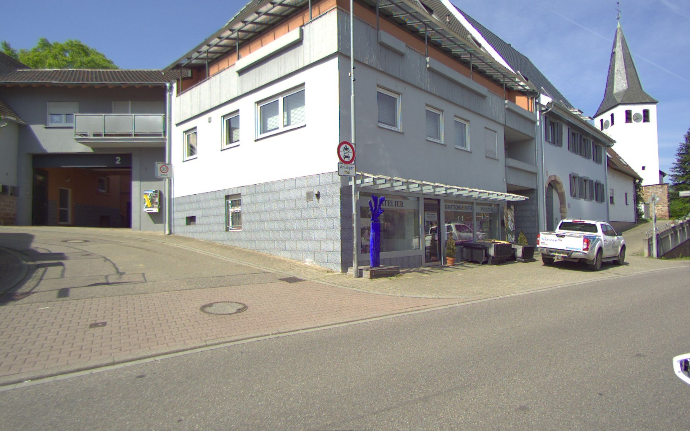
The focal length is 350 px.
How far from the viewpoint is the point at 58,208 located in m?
19.1

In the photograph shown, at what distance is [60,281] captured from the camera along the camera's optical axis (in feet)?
23.0

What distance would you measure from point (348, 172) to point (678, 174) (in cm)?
6813

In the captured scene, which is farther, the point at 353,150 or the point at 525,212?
the point at 525,212

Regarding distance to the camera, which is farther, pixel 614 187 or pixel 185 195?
pixel 614 187

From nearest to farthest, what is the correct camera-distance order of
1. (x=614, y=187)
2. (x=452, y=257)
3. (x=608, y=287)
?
(x=608, y=287) < (x=452, y=257) < (x=614, y=187)

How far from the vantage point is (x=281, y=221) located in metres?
11.2

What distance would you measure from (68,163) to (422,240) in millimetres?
17008

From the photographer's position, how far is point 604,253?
14.1m

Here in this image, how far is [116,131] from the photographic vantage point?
1588 centimetres

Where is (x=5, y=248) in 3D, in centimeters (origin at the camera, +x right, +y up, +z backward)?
(-932, -78, -963)

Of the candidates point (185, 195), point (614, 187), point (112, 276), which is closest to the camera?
point (112, 276)

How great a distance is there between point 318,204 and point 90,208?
61.5 ft

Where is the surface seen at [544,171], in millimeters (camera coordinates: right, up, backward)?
(10964, 2475, -19748)

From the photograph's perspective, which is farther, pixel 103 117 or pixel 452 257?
pixel 103 117

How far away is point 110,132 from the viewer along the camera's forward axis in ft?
52.6

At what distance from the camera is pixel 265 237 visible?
11.6 meters

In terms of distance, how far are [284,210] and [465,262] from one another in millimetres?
6644

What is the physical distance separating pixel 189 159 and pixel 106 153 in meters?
5.54

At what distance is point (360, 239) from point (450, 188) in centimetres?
411

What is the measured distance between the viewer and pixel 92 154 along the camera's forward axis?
670 inches

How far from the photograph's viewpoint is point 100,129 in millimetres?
15754

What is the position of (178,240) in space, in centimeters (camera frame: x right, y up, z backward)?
(-646, -81, -1352)
